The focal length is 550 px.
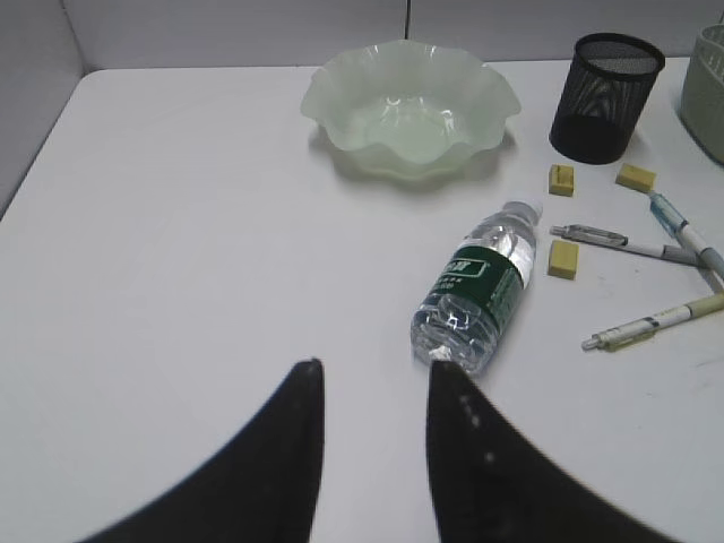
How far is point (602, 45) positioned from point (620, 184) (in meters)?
0.136

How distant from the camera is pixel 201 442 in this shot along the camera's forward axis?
364 millimetres

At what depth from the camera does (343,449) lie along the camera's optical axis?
362 mm

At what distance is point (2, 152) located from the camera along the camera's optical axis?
1.699ft

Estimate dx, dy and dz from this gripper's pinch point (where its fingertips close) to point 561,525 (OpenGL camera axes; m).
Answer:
(0.020, 0.004, 0.056)

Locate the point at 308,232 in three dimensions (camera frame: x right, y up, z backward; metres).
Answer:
(-0.049, 0.016, -0.499)

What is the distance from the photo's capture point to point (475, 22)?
680 millimetres

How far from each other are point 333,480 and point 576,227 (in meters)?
0.307

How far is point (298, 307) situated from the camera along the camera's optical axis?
441 mm

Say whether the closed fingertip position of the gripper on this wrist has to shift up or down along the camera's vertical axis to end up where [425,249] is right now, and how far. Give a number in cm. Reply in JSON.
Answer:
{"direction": "up", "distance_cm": 3.6}

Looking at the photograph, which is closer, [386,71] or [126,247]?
[126,247]

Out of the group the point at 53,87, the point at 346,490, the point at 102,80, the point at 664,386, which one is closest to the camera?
the point at 346,490

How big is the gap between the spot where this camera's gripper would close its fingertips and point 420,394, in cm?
28.0

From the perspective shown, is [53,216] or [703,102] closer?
[53,216]

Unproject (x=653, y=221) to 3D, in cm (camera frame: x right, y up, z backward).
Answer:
(26.6, 2.7, -51.3)

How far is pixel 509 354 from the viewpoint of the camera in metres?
0.413

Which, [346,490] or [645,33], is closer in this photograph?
[346,490]

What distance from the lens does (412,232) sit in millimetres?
501

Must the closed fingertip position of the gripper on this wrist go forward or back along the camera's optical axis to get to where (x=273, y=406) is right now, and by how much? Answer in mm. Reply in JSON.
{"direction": "back", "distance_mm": 24}

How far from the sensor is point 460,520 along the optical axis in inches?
3.40

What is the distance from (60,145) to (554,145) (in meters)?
0.517

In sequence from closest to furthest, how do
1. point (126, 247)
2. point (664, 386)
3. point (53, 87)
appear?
point (664, 386), point (126, 247), point (53, 87)

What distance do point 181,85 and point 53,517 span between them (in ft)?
1.602

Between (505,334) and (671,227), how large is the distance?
8.07 inches

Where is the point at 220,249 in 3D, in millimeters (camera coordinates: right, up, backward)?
(-124, 1, -483)

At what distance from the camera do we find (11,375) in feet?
1.305

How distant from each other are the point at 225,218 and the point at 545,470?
46.1cm
